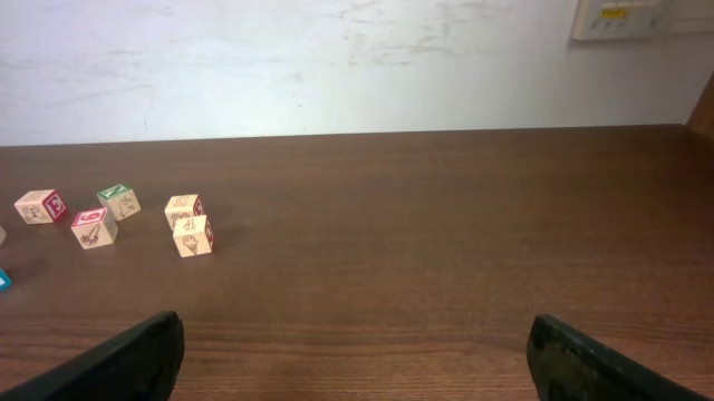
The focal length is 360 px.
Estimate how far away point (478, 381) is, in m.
0.253
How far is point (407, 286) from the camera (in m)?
0.330
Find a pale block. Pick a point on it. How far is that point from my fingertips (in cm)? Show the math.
Where the fingertips would meet: at (353, 332), depth ≈ 9.5 cm
Pale block: at (192, 232), depth ≈ 35.9 cm
Forward = object depth - fingertip depth = 35.9 - 9.5 = 26.4 cm
Right of the fingertips ≈ -16.0 cm
Down from the fingertips ≈ -0.2 cm
Straight-line distance = sqrt(forward^2 + right^2 + down^2) = sqrt(26.4^2 + (-16.0)^2 + (-0.2)^2) = 30.9 cm
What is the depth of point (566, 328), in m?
0.082
